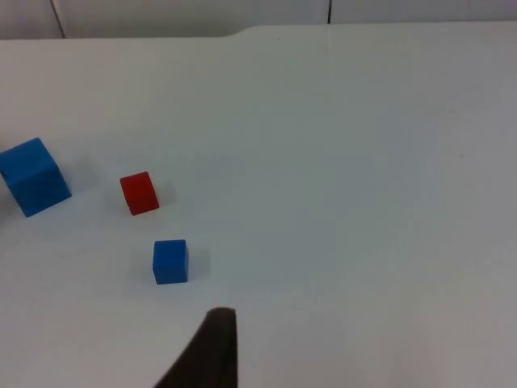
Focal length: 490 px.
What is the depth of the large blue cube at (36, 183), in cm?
49.0
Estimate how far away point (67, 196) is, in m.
0.518
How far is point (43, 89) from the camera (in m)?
0.644
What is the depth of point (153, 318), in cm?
42.9
